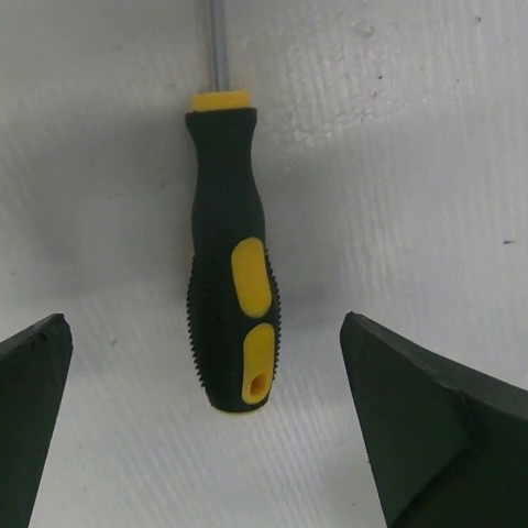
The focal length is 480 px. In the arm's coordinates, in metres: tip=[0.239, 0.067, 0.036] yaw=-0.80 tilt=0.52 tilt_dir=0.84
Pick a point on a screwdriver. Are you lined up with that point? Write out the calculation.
Screwdriver: at (232, 303)
Going straight down, the gripper lands at: (207, 325)
Error right in the image ~ 0.008 m
Error up in the image ~ 0.011 m
Image right, in the arm's axes = (cos(yaw), sin(yaw)) = (cos(-0.80), sin(-0.80)) = (0.697, -0.717)
Image up, in the arm's axes = (-sin(yaw), cos(yaw)) = (0.717, 0.697)
Move = error right * image right + error up * image up = 0.008 * (0.697, -0.717) + 0.011 * (0.717, 0.697) = (0.013, 0.002) m
Target = tip + move = (0.239, 0.067) + (0.013, 0.002) = (0.252, 0.069) m
Distance to move = sqrt(0.013**2 + 0.002**2) = 0.013 m
Lined up (within 0.02 m)? 0.013 < 0.02, so yes
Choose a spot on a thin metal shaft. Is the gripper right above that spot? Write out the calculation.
Thin metal shaft: at (219, 35)
Going straight down, the gripper lands at: (207, 325)
Error right in the image ~ 0.004 m
Error up in the image ~ 0.084 m
Image right, in the arm's axes = (cos(yaw), sin(yaw)) = (cos(-0.80), sin(-0.80)) = (0.697, -0.717)
Image up, in the arm's axes = (-sin(yaw), cos(yaw)) = (0.717, 0.697)
Move = error right * image right + error up * image up = 0.004 * (0.697, -0.717) + 0.084 * (0.717, 0.697) = (0.063, 0.056) m
Target = tip + move = (0.239, 0.067) + (0.063, 0.056) = (0.302, 0.123) m
Distance to move = sqrt(0.063**2 + 0.056**2) = 0.084 m
Lined up (within 0.02 m)? 0.084 >= 0.02, so no
